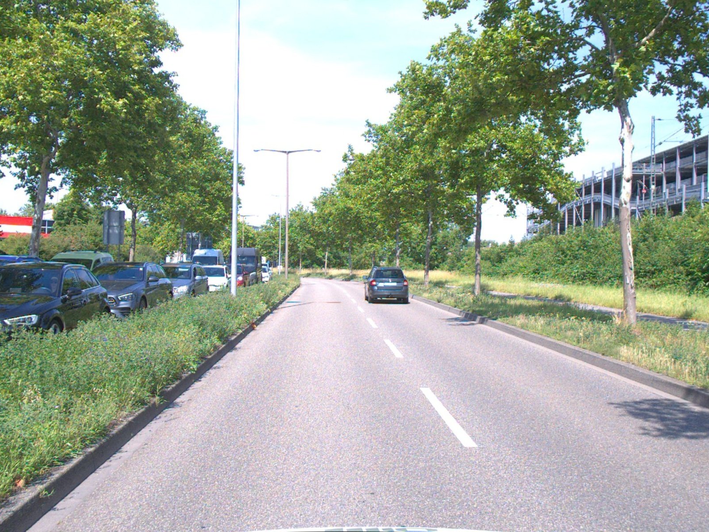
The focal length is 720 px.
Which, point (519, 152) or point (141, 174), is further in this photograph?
point (141, 174)

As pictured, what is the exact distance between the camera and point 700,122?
16.5 meters

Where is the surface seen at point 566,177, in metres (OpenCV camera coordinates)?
(8.70, -3.47, 29.40)

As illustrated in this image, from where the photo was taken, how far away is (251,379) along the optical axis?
9.97m

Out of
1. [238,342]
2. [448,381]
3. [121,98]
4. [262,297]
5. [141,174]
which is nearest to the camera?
[448,381]

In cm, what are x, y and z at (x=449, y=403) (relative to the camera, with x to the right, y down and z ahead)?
(109, 151, 829)

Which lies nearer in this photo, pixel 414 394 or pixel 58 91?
pixel 414 394

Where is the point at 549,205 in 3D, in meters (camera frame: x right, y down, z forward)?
(8.57, -2.54, 31.57)

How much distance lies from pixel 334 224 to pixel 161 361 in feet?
228

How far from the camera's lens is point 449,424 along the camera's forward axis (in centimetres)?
718

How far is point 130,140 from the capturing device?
1286 inches

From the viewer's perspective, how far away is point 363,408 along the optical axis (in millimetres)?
7948

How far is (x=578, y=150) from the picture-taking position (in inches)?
1075

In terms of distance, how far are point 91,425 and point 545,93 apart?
14069 mm

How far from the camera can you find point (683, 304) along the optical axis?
87.8ft

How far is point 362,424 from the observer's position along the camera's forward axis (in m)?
7.10

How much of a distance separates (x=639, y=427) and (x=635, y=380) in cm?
310

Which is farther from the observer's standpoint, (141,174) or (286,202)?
(286,202)

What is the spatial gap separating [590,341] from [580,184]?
1932 cm

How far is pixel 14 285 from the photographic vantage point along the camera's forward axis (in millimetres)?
12195

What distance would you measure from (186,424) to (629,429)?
4343 mm

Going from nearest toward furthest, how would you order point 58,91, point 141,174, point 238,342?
1. point 238,342
2. point 58,91
3. point 141,174

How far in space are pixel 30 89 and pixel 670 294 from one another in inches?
971
